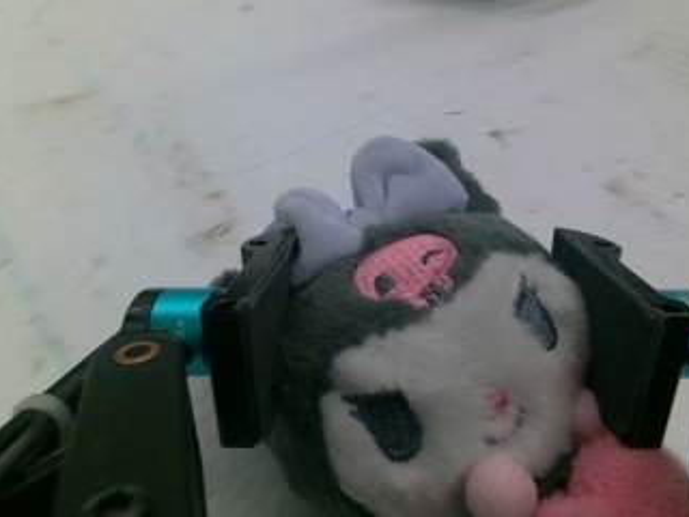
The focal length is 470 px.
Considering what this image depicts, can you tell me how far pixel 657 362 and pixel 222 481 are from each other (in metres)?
0.092

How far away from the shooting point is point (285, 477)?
0.356ft

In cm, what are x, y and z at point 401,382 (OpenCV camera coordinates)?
(0.9, 2.0, 7.6)

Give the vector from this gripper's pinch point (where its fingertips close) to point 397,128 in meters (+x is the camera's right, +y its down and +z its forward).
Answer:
(0.003, -0.061, 0.079)

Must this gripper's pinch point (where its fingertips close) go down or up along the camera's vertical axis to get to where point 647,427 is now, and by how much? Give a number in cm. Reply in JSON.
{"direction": "down", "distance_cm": 1.9}

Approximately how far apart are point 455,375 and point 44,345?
0.366ft

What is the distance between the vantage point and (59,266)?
0.146 m

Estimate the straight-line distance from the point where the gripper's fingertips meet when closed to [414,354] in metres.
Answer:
0.036

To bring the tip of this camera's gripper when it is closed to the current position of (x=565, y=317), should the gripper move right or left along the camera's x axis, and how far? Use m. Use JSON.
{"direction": "right", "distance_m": 0.021}

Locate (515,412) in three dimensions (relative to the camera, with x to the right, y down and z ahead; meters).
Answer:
(0.028, 0.025, 0.074)

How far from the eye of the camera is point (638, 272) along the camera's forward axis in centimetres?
14.7

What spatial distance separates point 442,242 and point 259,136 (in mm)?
117

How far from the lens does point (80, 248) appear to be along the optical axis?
150mm

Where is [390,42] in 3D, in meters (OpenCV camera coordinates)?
(0.024, -0.110, 0.236)

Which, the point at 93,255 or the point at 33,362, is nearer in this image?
the point at 33,362

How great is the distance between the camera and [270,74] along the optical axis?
0.214m

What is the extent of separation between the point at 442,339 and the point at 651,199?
0.460 ft

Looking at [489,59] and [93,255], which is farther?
[489,59]

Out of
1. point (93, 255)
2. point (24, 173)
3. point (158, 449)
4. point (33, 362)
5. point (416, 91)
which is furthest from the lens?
point (416, 91)

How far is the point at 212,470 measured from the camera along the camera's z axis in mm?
108

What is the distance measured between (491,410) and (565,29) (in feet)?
0.847

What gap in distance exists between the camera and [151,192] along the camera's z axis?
0.166 metres

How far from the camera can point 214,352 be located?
0.076 metres

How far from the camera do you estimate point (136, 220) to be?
15.8 centimetres

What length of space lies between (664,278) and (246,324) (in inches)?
5.53

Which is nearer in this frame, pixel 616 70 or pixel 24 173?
pixel 24 173

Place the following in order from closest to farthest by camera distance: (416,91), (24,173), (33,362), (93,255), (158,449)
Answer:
(158,449)
(33,362)
(93,255)
(24,173)
(416,91)
